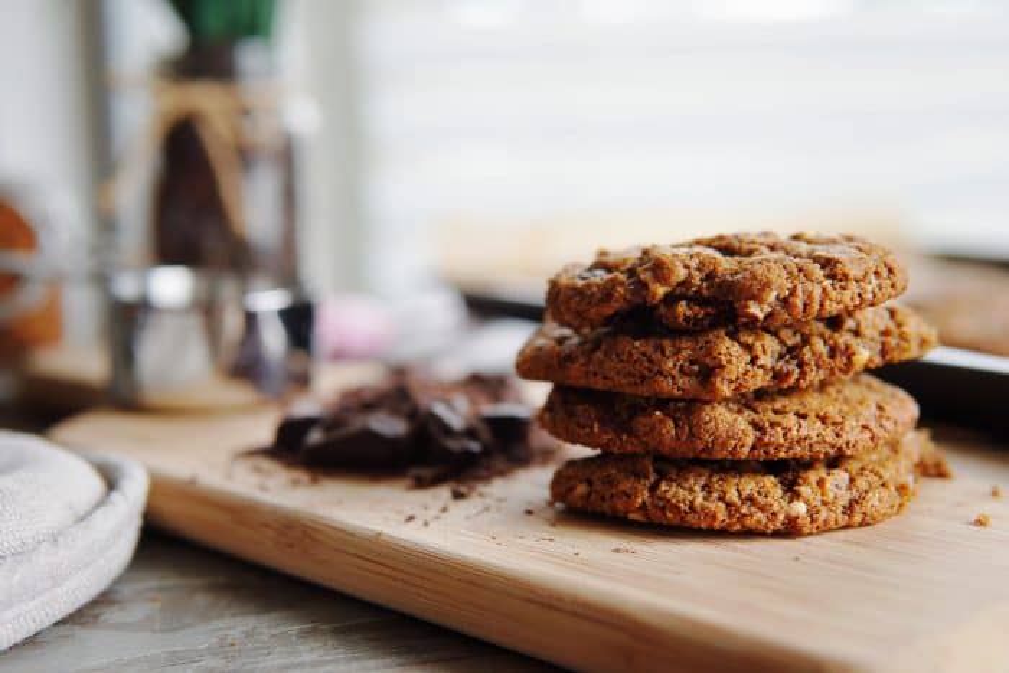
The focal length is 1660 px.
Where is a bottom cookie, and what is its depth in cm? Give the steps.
Position in the image: (747, 489)
Edges: (551, 495), (914, 486)
Size in the image = √((914 − 551)² + (495 − 486)²) = 363 px
Actual size ≈ 7.8 cm
Distance = focal length × actual size ÷ size in the image = 1660 × 7.8 ÷ 363 = 35.7 cm
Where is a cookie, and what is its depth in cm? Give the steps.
Position in the image: (724, 355)
Edges: (516, 366), (934, 340)
Size in the image = √((934 − 516)² + (366 − 340)²) = 419 px
Actual size ≈ 9.0 cm
Distance = focal length × actual size ÷ size in the image = 1660 × 9.0 ÷ 419 = 35.7 cm
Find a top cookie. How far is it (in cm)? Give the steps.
Position in the image: (728, 281)
Edges: (547, 293), (904, 270)
Size in the image = √((904 − 547)² + (293 − 270)²) = 358 px
Actual size ≈ 7.7 cm
Distance = focal length × actual size ÷ size in the image = 1660 × 7.7 ÷ 358 = 35.7 cm
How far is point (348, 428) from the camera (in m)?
0.413
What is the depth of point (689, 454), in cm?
35.3
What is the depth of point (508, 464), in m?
0.413
